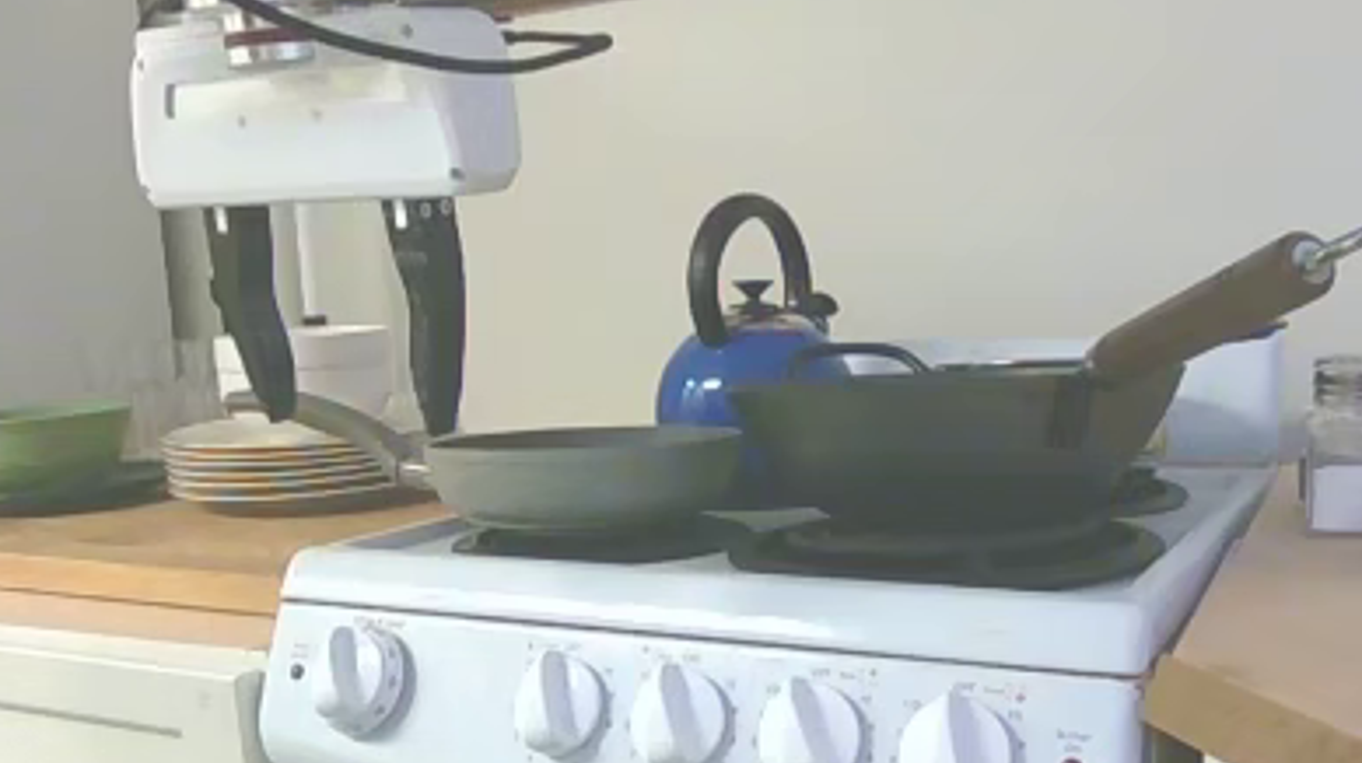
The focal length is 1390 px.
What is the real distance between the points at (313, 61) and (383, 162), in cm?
5.4
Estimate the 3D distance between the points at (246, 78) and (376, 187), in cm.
8.3
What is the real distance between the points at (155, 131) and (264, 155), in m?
0.069
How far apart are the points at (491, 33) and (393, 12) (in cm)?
4.1
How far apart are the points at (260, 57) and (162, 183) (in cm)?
8.9
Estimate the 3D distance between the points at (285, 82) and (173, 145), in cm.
7.6
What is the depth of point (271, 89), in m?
0.583
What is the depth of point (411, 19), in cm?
52.4
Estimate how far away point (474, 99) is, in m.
0.536
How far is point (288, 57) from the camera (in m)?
0.570
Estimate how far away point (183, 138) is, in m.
0.614
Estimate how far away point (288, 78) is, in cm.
57.6
